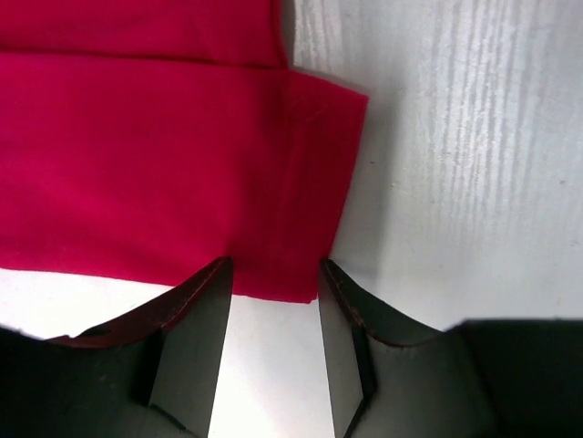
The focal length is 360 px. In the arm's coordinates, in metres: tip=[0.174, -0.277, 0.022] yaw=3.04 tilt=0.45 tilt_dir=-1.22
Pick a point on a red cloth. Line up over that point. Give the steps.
Red cloth: pixel (147, 169)
Where the gripper would land: (275, 263)
Offset right in the picture ≈ -0.051 m
Offset up in the picture ≈ 0.039 m
Picture right, in the arm's axes = (cos(yaw), sin(yaw)) = (cos(3.04), sin(3.04)) = (-0.995, 0.101)
Picture up, in the arm's axes = (-sin(yaw), cos(yaw)) = (-0.101, -0.995)
Move = offset right * picture right + offset up * picture up = -0.051 * (-0.995, 0.101) + 0.039 * (-0.101, -0.995) = (0.047, -0.044) m
Target = tip + move = (0.174, -0.277) + (0.047, -0.044) = (0.221, -0.321) m
Distance to move = sqrt(0.047^2 + (-0.044)^2) = 0.064 m
Lined up to begin with (within 0.02 m)? 0.064 >= 0.02, so no
